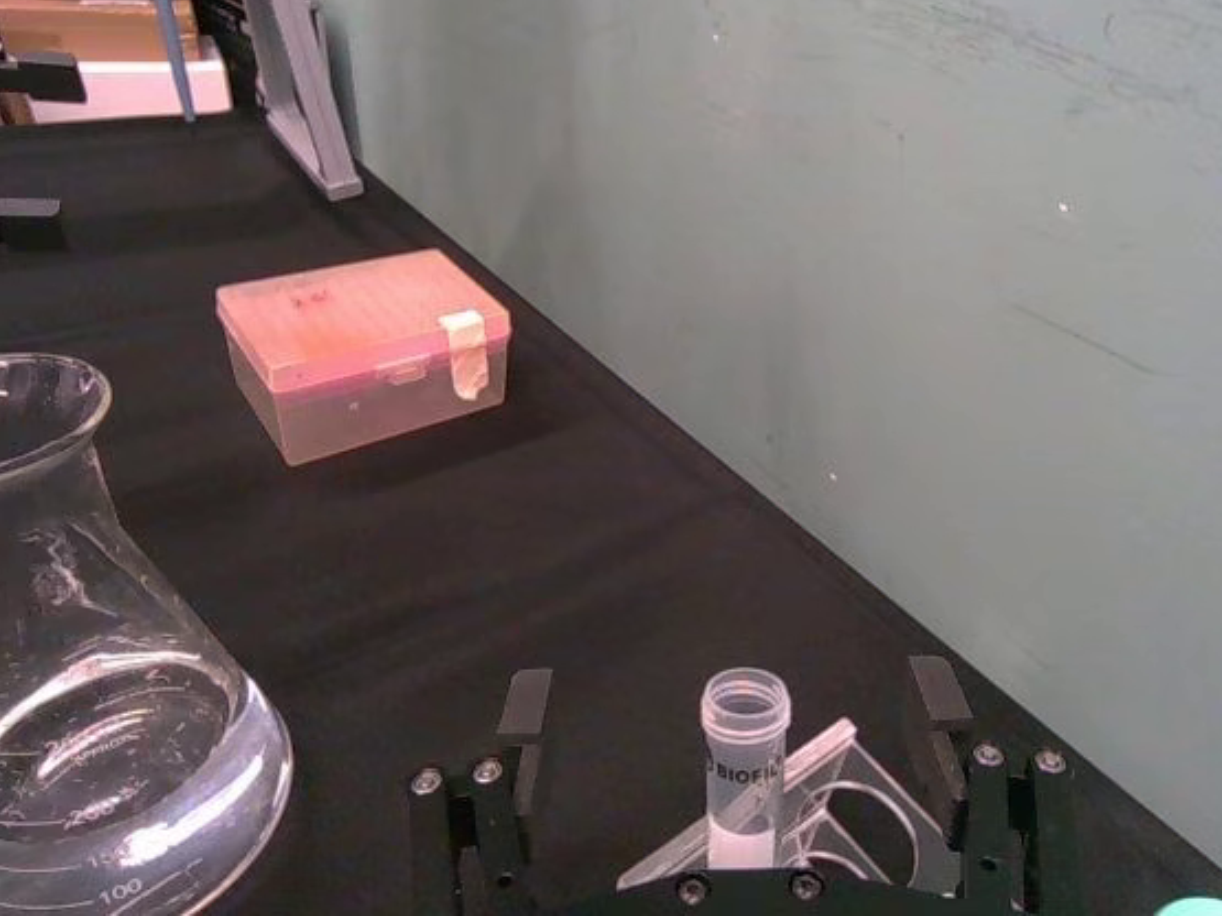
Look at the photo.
- I'm about to grab the pink tip box. How wide is it in mm? Format: JSON
- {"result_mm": 133}
- Please tell me the depth of the test tube as seen from the camera. (Unit: mm) Format: JSON
- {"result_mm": 172}
- Depth to the pink tip box, please. (Unit: mm) Format: JSON
- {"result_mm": 384}
